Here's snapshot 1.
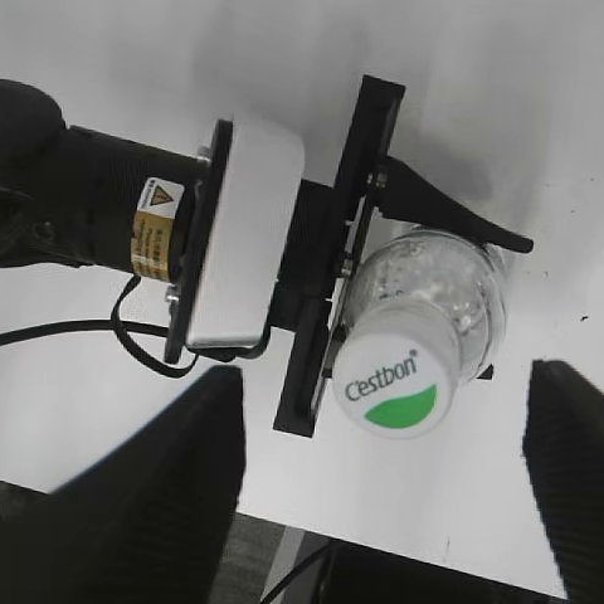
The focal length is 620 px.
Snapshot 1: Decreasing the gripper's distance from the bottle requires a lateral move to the right.
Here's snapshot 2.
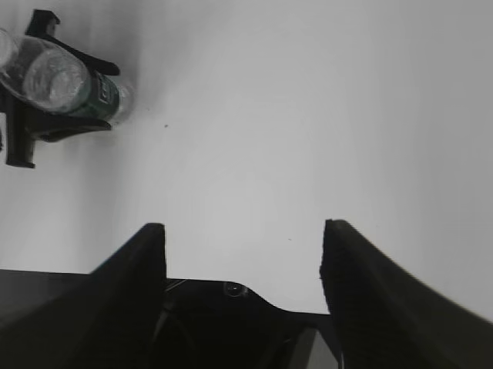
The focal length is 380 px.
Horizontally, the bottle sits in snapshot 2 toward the left.
